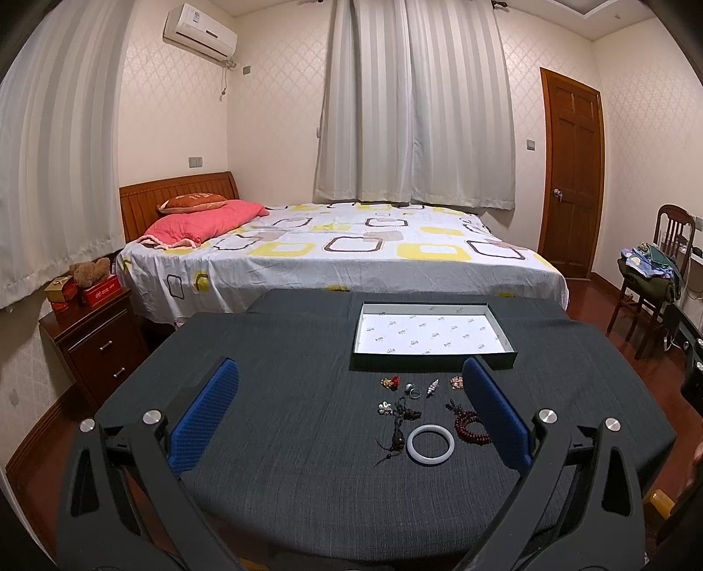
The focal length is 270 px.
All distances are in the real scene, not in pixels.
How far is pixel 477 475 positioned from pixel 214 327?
25.32 inches

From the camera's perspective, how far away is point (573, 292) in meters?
1.865

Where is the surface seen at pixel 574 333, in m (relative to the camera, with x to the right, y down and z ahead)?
(0.582, 0.128, 0.517)

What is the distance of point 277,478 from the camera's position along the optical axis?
0.916 ft

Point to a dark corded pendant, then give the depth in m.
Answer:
[397,439], 0.341 m

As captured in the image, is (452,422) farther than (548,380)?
No

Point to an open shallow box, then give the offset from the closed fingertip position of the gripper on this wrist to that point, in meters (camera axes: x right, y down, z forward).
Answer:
(433, 336), offset (0.184, 0.081, 0.446)

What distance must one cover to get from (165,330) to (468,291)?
1.410 metres

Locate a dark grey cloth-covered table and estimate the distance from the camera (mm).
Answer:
[286,417], 385 mm

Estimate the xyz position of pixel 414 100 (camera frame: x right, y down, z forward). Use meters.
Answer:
(0.506, -1.454, 1.743)

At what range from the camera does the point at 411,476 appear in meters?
0.282

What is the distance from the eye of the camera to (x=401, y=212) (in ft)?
5.984

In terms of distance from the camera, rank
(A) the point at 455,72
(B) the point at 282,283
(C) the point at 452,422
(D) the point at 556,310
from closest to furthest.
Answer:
(C) the point at 452,422
(D) the point at 556,310
(B) the point at 282,283
(A) the point at 455,72

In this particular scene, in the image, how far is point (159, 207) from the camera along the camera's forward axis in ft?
4.494

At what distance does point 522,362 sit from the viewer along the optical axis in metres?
0.463

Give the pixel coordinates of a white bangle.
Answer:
(429, 444)

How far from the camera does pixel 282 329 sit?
623 mm

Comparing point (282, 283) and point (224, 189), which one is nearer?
point (282, 283)

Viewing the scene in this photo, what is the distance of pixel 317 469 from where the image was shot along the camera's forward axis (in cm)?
29.8

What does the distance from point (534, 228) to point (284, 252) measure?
7.339 ft

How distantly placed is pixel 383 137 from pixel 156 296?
1.888m

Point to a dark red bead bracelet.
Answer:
(470, 428)

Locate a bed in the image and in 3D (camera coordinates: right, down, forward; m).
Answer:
[351, 250], at (0.002, -0.122, 0.987)
